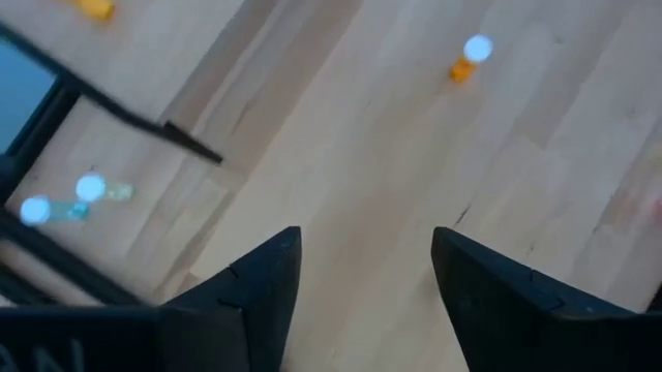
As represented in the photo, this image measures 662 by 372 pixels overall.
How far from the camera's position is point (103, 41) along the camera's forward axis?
0.869 feet

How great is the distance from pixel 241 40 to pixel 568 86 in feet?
1.33

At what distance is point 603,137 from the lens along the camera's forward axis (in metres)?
0.40

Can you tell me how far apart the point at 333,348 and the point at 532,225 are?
0.27m

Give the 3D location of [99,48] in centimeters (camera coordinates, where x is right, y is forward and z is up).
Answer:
(-18.7, 26.5, 11.3)

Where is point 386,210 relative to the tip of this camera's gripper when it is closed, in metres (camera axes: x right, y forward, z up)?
(0.052, 0.288, -0.005)

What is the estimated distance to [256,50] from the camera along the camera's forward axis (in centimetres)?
41.6

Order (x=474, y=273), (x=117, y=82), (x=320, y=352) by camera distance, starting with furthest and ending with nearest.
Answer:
1. (x=320, y=352)
2. (x=117, y=82)
3. (x=474, y=273)

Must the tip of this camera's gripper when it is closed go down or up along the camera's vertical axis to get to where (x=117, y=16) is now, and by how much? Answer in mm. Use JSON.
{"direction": "up", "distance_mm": 159}

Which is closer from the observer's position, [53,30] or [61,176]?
[53,30]

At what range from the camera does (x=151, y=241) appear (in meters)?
0.40

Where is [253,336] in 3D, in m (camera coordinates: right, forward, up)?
(-0.017, 0.071, -0.031)

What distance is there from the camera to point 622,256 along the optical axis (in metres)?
0.39

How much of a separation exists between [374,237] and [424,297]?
0.295 ft

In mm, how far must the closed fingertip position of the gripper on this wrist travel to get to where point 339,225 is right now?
289

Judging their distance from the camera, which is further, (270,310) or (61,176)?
(61,176)

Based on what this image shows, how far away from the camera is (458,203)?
0.40m

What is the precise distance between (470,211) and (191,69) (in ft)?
1.07

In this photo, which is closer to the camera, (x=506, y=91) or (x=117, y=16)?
(x=117, y=16)

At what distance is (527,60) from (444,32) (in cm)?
10.6

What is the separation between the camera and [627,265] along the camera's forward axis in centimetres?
38.4

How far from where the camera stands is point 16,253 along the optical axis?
397 millimetres

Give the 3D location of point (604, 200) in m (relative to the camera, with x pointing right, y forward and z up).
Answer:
(0.320, 0.391, -0.013)

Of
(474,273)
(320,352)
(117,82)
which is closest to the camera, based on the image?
(474,273)

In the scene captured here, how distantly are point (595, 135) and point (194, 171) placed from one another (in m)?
0.48

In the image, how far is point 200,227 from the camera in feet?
1.32

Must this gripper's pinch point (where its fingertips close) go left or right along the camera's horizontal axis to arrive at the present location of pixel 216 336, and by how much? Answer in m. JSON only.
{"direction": "left", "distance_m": 0.029}
